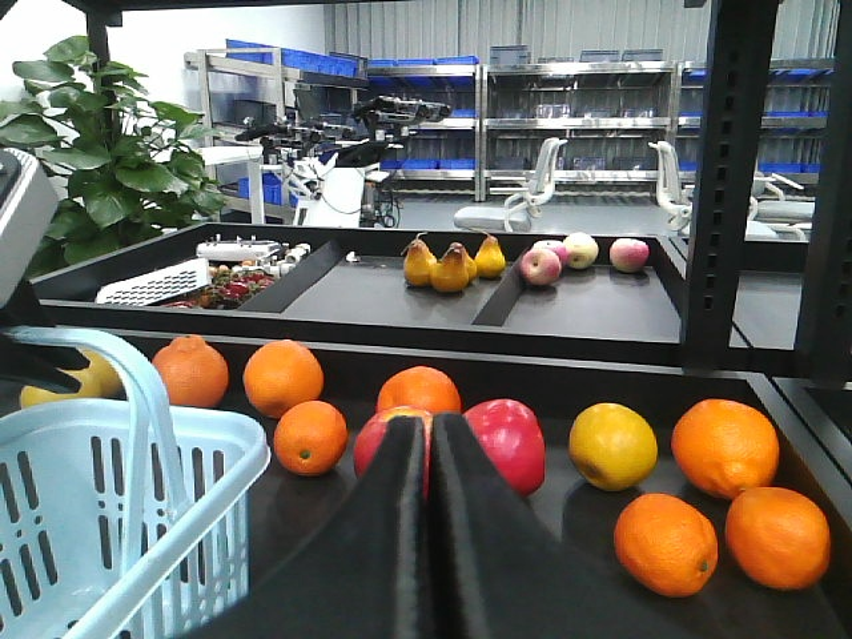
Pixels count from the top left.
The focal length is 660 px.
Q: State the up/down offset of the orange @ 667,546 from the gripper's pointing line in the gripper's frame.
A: 27.0 cm down in the wrist view.
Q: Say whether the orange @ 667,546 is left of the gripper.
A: No
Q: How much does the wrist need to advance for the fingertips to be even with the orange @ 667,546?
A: 28.3 cm in the pointing direction.
